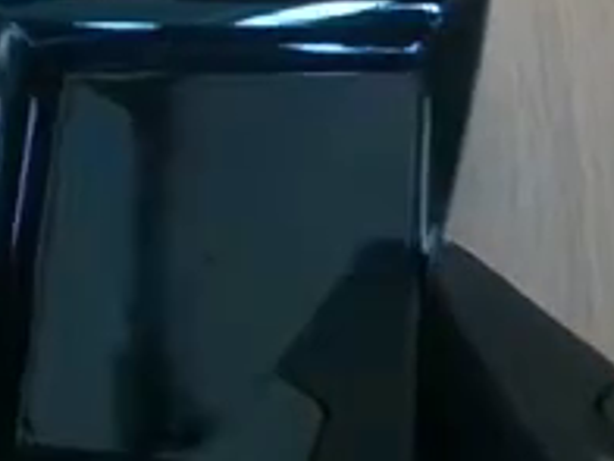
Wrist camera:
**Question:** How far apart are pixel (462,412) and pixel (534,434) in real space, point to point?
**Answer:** 1.6 cm

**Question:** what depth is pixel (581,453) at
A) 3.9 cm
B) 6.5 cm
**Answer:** B

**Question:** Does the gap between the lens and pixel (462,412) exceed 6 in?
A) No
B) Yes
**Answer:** A

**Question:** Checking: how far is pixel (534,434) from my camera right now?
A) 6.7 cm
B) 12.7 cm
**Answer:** A

